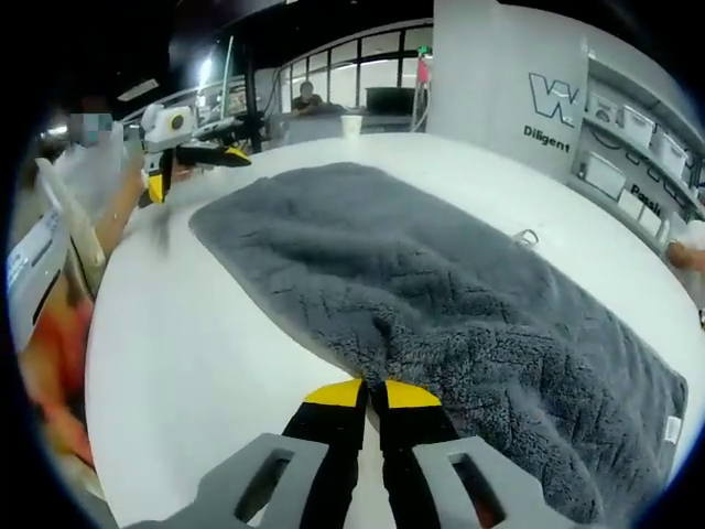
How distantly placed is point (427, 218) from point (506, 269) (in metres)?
0.108

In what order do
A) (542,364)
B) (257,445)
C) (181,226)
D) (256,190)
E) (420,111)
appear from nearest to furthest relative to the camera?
(257,445), (542,364), (181,226), (256,190), (420,111)

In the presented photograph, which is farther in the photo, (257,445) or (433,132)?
(433,132)

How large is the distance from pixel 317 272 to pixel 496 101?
105.76 inches

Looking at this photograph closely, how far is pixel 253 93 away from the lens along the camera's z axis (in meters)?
0.514

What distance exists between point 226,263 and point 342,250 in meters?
0.118

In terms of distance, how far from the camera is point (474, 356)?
12.1 centimetres

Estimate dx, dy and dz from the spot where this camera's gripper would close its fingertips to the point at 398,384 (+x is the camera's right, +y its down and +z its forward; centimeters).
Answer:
(0.4, -0.5, -3.0)

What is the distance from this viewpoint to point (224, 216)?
273 mm

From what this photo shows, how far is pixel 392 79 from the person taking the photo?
283.0cm

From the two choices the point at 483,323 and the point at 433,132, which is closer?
the point at 483,323

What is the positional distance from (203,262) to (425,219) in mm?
251

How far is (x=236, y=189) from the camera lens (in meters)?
0.362

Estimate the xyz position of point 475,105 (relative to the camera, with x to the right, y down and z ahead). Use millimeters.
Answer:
(1171, -1798, 1793)

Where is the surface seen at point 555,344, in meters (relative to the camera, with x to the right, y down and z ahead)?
(0.136, 0.050, 0.120)

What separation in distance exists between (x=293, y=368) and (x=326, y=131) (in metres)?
2.544

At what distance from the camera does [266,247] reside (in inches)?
8.53

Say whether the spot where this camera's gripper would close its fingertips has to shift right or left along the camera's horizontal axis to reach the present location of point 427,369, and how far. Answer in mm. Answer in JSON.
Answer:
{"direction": "right", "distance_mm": 24}

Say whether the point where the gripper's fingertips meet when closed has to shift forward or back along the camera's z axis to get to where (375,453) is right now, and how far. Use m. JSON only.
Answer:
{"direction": "back", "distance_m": 0.033}

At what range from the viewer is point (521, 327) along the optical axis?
0.135 meters

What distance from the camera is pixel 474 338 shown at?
0.424ft

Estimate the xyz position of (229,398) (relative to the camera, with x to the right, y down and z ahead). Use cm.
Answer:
(-8.3, 7.6, 11.0)

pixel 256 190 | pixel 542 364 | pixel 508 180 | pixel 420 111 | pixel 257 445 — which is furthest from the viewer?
pixel 420 111

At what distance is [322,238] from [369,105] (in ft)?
12.998

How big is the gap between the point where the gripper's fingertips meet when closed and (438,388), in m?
0.034

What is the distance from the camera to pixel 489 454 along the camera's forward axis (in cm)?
4.7

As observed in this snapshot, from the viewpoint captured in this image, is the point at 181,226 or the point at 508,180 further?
the point at 508,180
